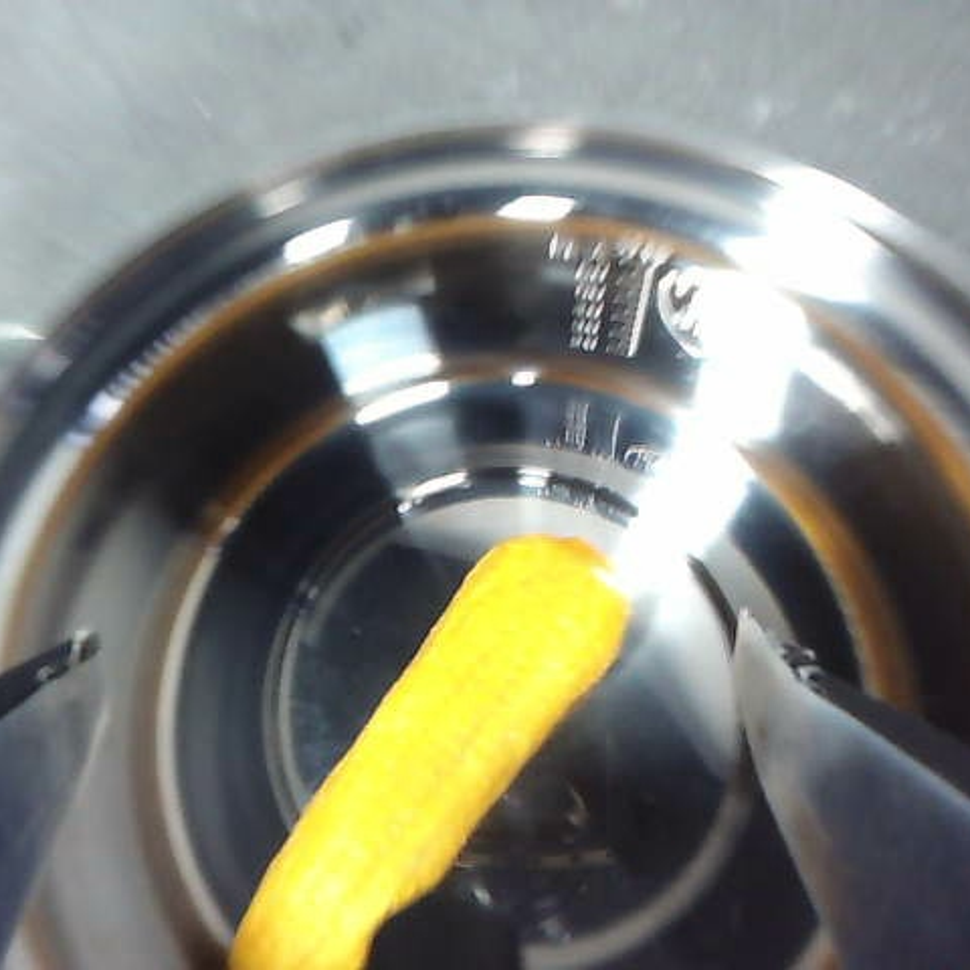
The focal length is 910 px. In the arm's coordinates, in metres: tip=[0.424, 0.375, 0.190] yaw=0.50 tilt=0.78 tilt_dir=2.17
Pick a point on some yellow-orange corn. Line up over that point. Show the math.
Yellow-orange corn: at (451, 758)
Spot straight below the gripper: (454, 735)
Gap right in the image: about -0.001 m
Gap up in the image: about -0.005 m
Image right, in the arm's axes = (cos(yaw), sin(yaw)) = (cos(0.50), sin(0.50)) = (0.878, 0.479)
Image up, in the arm's axes = (-sin(yaw), cos(yaw)) = (-0.479, 0.878)
Move = gap right * image right + gap up * image up = -0.001 * (0.878, 0.479) + (-0.005) * (-0.479, 0.878) = (0.002, -0.005) m
Target = tip + move = (0.424, 0.375) + (0.002, -0.005) = (0.426, 0.370) m
Distance to move = sqrt(0.002^2 + (-0.005)^2) = 0.005 m
Lined up before moving (within 0.02 m)? 0.005 < 0.02, so yes
